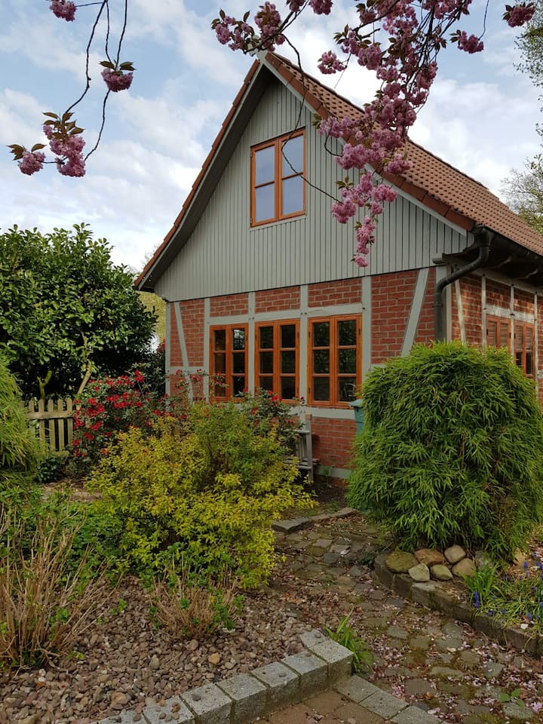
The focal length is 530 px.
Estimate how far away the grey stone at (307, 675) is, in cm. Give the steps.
Edges: (295, 654), (317, 691)
True span ≈ 21.6 cm
Span in pixels = √((317 − 295)² + (691 − 654)²) = 43 px
Depth = focal length × true span / span in pixels = 530 × 21.6 / 43 = 266.2 cm
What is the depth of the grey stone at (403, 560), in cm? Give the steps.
Edges: (385, 561), (417, 561)
True span ≈ 25.3 cm
Span in pixels = 417 − 385 = 32 px
Depth = focal length × true span / span in pixels = 530 × 25.3 / 32 = 419.0 cm
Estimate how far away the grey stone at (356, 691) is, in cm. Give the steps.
Edges: (334, 687), (379, 688)
True span ≈ 22.8 cm
Span in pixels = √((379 − 334)² + (688 − 687)²) = 45 px
Depth = focal length × true span / span in pixels = 530 × 22.8 / 45 = 268.5 cm
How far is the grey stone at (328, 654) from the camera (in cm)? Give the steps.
Edges: (313, 630), (347, 676)
True span ≈ 30.6 cm
Span in pixels = √((347 − 313)² + (676 − 630)²) = 57 px
Depth = focal length × true span / span in pixels = 530 × 30.6 / 57 = 284.5 cm
